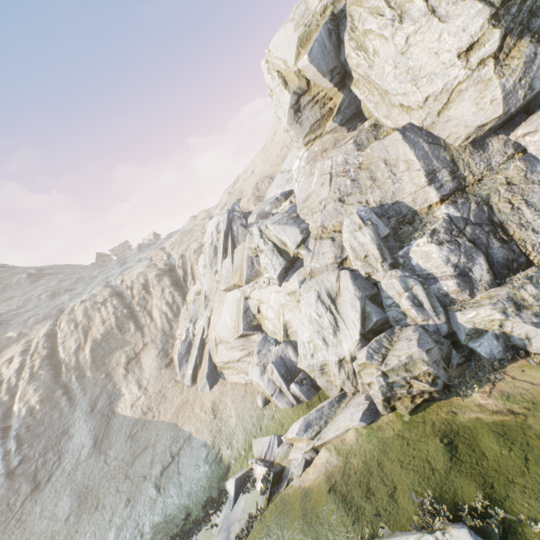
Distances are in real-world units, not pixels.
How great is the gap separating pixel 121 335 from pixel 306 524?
93.1ft

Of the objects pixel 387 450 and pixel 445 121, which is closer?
pixel 387 450

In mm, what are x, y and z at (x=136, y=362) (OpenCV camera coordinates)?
(-13497, 9325, 27250)

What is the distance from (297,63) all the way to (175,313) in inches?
1030

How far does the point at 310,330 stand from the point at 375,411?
5179 millimetres

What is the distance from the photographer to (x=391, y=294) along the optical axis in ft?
45.9

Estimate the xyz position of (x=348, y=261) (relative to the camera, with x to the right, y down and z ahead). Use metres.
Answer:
(4.80, -0.49, 16.61)

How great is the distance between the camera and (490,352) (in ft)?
34.7

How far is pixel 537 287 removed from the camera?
10.8 meters

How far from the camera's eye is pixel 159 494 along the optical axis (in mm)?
15664

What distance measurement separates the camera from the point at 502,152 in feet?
44.4

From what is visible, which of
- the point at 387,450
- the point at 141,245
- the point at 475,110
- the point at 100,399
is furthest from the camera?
the point at 141,245

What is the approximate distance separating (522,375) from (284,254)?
13.9 metres

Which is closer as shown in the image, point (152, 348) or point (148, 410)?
point (148, 410)

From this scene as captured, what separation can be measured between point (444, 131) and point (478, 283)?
8.61m

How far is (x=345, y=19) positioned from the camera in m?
16.7

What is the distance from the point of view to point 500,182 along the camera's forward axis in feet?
43.7

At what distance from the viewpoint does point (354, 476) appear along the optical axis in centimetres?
998

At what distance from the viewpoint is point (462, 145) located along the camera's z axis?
14.6 metres

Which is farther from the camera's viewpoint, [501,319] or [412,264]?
[412,264]

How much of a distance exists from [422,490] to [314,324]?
27.7 ft

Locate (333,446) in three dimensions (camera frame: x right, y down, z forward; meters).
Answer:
(2.78, 7.72, 11.79)

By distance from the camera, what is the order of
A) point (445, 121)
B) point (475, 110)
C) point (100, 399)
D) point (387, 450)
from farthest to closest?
point (100, 399) → point (445, 121) → point (475, 110) → point (387, 450)
